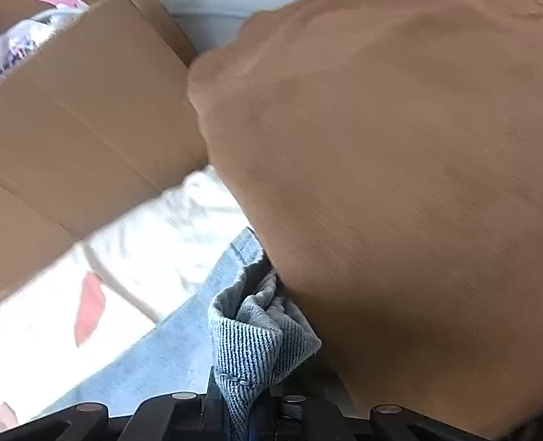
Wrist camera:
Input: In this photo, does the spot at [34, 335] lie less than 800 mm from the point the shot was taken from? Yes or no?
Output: yes
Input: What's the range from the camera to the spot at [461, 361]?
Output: It's roughly 160 mm from the lens.
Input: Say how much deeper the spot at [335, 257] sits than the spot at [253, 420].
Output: 91 mm, approximately.
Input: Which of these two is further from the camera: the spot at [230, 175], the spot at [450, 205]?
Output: It's the spot at [230, 175].
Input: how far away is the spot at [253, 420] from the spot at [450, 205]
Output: That's roughly 131 mm.
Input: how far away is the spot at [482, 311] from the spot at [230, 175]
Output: It comes to 136 mm.
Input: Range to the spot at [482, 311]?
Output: It's 163 mm away.
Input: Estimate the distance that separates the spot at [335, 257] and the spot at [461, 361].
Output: 70 mm or so.
